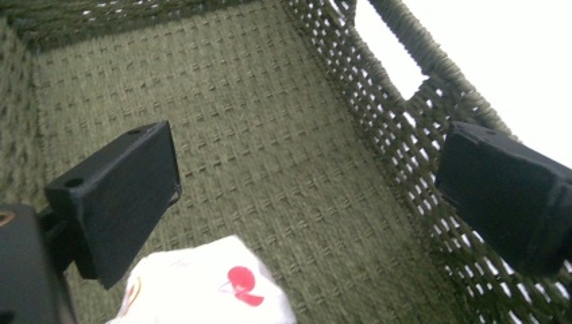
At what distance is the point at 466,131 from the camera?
0.081 metres

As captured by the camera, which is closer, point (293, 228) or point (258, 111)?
point (293, 228)

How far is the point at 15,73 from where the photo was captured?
231mm

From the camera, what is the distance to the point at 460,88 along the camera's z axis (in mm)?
144

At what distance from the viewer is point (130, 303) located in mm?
148

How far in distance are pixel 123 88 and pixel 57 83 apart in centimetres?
5.8

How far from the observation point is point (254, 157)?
23.9 centimetres

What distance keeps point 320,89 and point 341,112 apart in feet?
0.101

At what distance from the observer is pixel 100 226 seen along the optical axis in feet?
0.204

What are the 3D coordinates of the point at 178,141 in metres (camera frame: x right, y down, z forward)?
(-0.087, -0.017, 0.240)

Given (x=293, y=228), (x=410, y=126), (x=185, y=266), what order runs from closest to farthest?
(x=185, y=266)
(x=410, y=126)
(x=293, y=228)

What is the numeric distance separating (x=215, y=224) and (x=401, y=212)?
144 mm

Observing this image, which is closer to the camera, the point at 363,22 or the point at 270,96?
the point at 270,96

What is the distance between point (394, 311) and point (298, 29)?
0.879 ft

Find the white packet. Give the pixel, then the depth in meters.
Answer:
[208, 286], 0.155 meters

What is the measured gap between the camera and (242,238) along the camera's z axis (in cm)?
21.3

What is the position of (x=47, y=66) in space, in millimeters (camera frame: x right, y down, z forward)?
(-214, -85, 261)

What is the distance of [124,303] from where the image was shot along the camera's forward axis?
0.496ft
